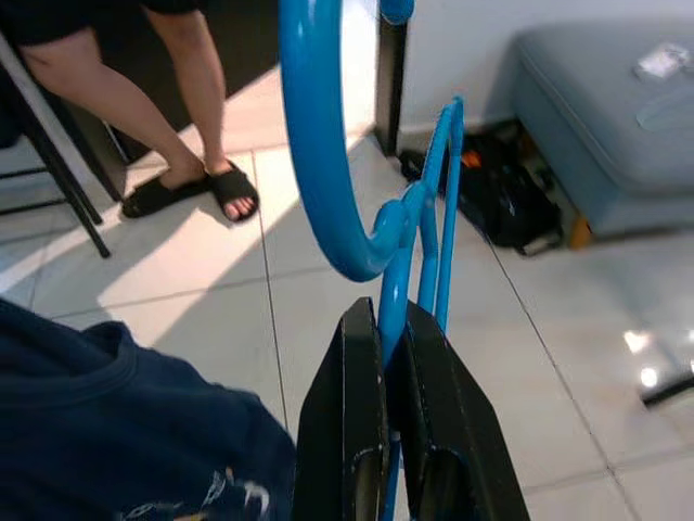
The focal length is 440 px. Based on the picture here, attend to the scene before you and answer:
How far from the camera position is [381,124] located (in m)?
1.316

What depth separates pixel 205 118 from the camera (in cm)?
107.8

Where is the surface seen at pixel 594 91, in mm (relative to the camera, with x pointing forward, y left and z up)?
(932, -527, 346)

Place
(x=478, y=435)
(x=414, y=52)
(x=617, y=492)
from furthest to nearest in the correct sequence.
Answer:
(x=414, y=52) > (x=617, y=492) > (x=478, y=435)

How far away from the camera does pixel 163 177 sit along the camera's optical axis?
47.88 inches

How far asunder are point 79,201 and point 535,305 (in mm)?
1113

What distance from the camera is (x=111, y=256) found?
3.711ft

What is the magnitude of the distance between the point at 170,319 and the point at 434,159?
0.967m

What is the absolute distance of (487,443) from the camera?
67 millimetres

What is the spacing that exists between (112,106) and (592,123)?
102.3 cm

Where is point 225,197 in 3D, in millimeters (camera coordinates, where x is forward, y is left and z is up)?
(1182, 330, 154)

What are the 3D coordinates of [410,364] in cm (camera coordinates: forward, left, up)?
(7.7, -1.1, -1.9)

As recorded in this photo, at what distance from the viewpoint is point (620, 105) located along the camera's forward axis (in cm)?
89.8

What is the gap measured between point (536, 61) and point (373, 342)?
1.177 m

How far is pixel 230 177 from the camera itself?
1207mm

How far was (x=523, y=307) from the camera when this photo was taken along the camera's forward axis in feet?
3.297

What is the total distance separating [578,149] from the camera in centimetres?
98.9

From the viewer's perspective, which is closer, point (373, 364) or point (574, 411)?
point (373, 364)

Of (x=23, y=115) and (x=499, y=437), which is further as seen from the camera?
(x=23, y=115)

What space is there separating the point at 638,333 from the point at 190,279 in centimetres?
102.1

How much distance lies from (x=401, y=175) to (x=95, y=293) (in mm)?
856

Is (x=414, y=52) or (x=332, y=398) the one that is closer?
(x=332, y=398)

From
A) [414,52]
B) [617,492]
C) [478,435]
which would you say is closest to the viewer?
[478,435]
